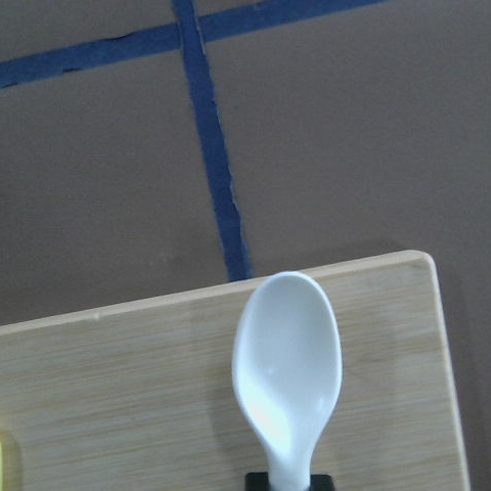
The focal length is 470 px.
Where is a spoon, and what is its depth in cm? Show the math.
Position in the image: (286, 350)
Endpoints: (233, 381), (341, 381)
Span in pixels = 341 - 233 = 108 px
Physical span: about 3.4 cm
Depth = focal length * physical span / span in pixels = 470 * 3.4 / 108 = 14.8 cm
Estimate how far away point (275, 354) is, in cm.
14.9
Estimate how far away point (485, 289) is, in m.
0.18
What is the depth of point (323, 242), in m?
0.18
